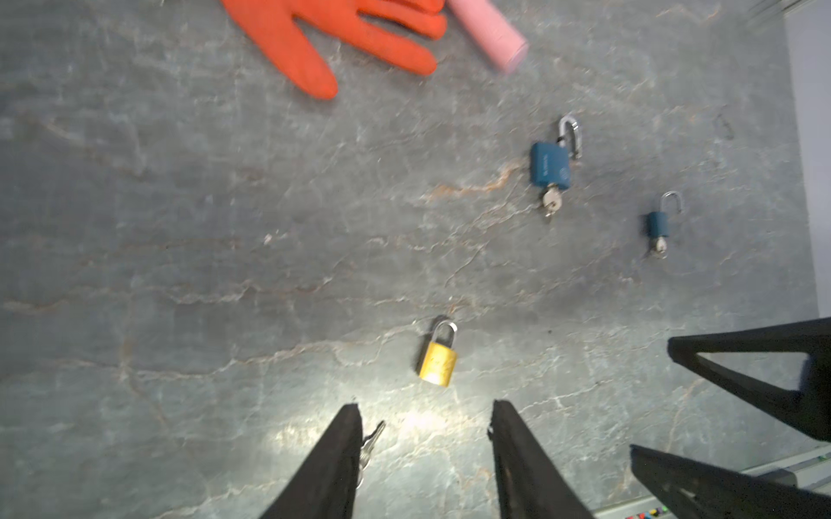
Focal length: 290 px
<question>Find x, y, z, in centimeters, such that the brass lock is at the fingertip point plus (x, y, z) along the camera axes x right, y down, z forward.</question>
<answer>(1.4, 1.7, 11.3)</answer>
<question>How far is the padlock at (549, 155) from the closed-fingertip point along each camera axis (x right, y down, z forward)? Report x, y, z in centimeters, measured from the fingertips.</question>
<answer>(11.6, -13.4, 16.6)</answer>
